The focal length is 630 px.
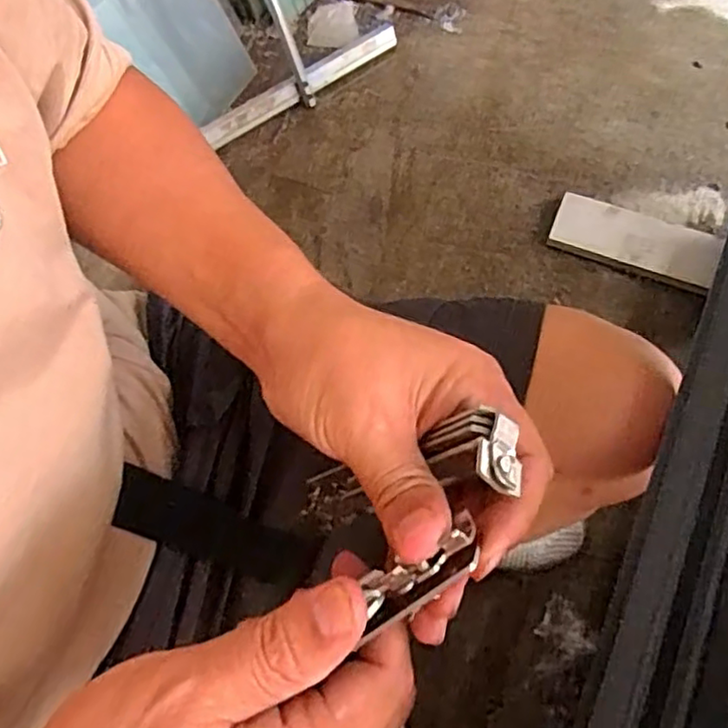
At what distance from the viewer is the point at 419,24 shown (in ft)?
3.869

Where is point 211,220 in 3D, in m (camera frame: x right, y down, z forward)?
(-0.079, -0.079, 0.328)

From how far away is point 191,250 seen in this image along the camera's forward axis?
0.327m

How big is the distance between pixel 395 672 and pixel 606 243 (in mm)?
847

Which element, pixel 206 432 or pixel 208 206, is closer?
pixel 208 206

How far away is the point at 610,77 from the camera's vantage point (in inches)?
43.16

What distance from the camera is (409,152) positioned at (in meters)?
1.077

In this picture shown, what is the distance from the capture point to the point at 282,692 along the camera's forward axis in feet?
0.764

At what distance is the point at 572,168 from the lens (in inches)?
40.91

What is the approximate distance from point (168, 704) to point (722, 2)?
1497mm

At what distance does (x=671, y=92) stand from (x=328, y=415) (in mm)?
1138

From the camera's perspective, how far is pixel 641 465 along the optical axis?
13.91 inches

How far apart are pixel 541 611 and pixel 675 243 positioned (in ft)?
1.859

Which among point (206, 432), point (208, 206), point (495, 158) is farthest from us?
point (495, 158)

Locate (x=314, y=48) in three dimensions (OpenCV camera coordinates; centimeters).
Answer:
(-9.9, -64.9, 119.4)

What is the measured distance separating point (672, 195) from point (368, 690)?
100.6cm

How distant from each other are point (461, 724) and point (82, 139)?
72.2cm

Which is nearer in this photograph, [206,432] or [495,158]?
[206,432]

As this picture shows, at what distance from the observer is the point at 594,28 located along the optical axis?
115.0cm

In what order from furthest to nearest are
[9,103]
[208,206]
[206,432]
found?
[206,432]
[208,206]
[9,103]

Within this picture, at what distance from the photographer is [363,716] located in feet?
0.779

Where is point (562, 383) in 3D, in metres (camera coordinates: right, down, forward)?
(0.117, 0.007, 0.363)
